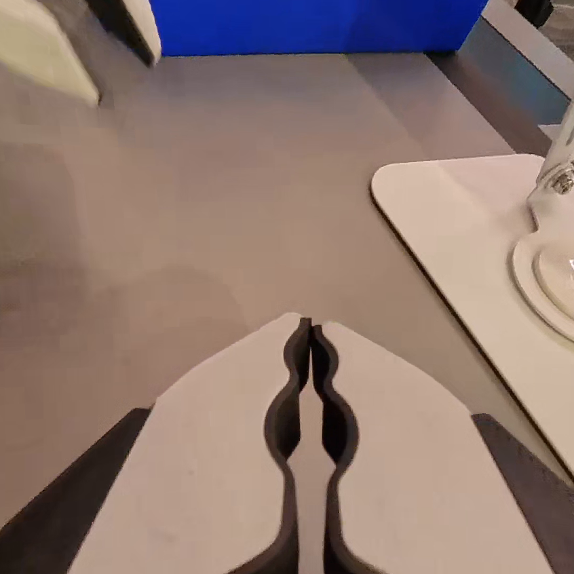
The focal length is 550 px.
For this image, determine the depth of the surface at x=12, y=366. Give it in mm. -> 187
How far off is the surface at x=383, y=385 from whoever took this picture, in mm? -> 101
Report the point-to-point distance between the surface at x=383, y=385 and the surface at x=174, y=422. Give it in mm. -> 39
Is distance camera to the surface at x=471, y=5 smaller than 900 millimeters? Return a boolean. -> true
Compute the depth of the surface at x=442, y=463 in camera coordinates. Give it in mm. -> 81
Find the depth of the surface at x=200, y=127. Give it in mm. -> 309
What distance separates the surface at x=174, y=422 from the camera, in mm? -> 92
